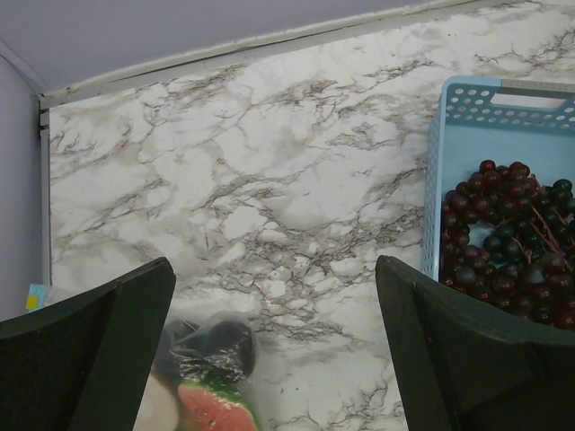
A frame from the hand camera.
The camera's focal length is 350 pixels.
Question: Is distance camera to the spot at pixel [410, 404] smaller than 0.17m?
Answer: yes

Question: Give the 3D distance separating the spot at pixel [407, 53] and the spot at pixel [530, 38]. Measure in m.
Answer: 0.179m

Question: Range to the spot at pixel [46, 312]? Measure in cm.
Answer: 8.7cm

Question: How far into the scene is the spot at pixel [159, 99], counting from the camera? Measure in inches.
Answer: 20.8in

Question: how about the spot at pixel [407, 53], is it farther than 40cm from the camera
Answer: yes

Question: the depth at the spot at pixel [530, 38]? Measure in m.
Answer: 0.509m

